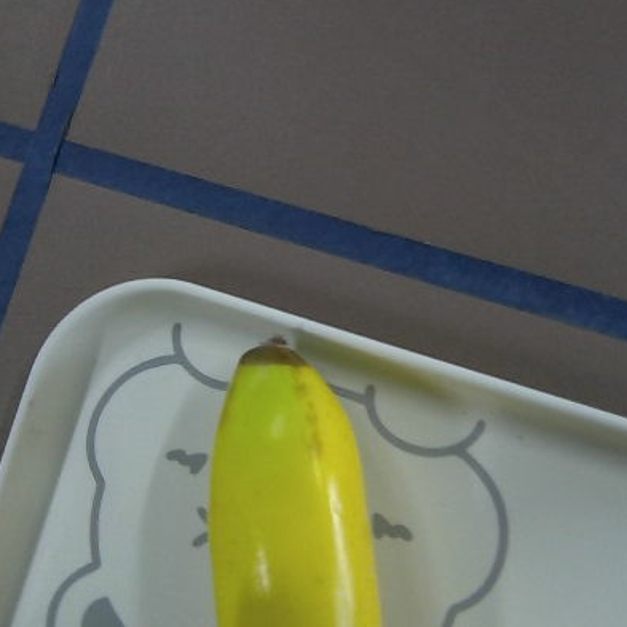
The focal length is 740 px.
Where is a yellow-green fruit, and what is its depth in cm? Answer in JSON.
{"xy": [294, 576], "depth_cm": 15.6}
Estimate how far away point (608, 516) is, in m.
0.180
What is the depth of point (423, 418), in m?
0.188
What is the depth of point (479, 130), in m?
0.196
